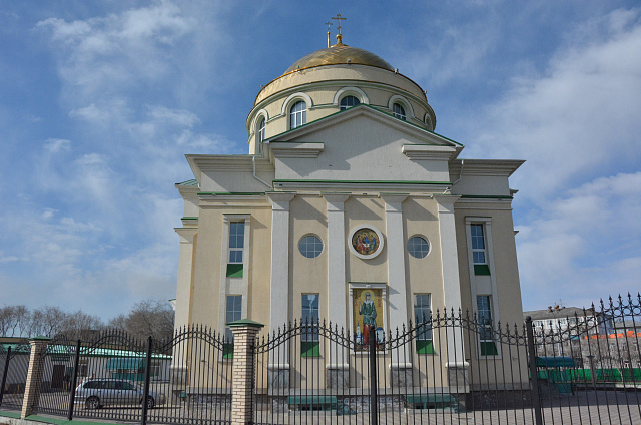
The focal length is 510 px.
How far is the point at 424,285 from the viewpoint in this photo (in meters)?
16.5

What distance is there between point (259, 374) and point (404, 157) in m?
8.65

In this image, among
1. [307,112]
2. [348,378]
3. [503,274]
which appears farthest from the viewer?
[307,112]

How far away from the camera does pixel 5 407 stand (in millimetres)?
14461

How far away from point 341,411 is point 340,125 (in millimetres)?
9350

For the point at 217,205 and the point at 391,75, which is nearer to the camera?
the point at 217,205

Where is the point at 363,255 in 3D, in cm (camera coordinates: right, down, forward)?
(139, 139, 1658)

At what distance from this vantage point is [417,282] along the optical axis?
1650 centimetres

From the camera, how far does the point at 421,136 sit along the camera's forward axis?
702 inches

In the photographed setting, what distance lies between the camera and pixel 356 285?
53.3 ft

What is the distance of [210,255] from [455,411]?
924 centimetres

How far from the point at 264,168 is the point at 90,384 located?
896 cm

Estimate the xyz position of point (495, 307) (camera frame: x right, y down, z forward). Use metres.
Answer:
(5.99, 3.24, 17.45)

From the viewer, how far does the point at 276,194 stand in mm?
16734

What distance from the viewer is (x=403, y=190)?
1728cm

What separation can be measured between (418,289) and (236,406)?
7.68 metres

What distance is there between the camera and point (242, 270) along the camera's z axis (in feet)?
56.9

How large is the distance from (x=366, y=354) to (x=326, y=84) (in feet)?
38.1

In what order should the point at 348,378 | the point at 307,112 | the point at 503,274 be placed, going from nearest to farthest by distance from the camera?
the point at 348,378 → the point at 503,274 → the point at 307,112

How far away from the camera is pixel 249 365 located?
36.0ft

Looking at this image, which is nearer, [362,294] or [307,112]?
[362,294]

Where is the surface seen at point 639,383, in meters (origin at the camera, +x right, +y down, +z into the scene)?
(16.60, 8.88, 26.50)
